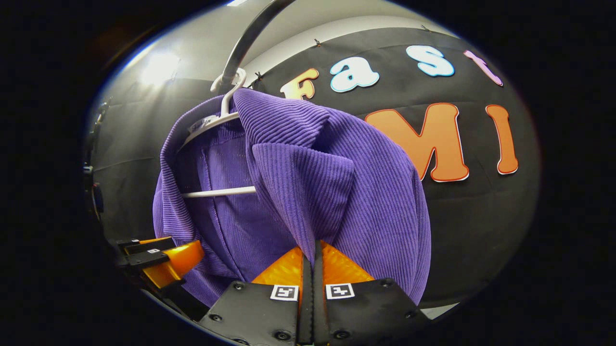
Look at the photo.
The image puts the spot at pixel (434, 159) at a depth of 415mm.
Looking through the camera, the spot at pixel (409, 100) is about 431mm away.
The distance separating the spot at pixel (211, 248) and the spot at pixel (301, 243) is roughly 194mm.
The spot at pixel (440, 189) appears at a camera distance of 412mm.
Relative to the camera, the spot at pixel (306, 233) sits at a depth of 114mm.
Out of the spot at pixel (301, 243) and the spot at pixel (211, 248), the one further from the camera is the spot at pixel (211, 248).
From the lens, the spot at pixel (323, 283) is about 73mm away.
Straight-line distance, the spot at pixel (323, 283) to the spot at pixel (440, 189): 582mm.
